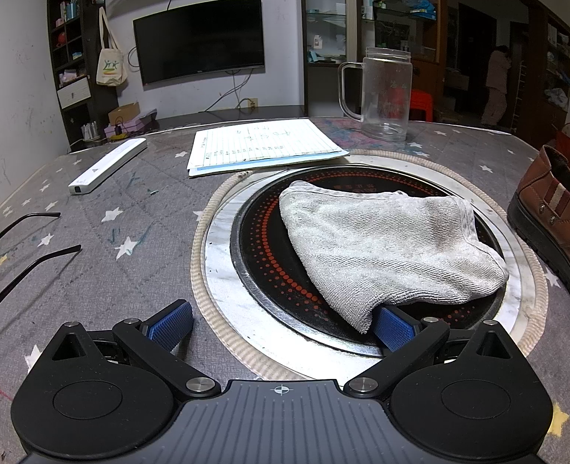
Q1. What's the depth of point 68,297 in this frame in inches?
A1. Approximately 6.0 inches.

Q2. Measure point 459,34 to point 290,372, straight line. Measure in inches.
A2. Approximately 200.3 inches.

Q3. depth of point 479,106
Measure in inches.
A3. Approximately 136.4 inches.

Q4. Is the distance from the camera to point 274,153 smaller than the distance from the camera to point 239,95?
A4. Yes.

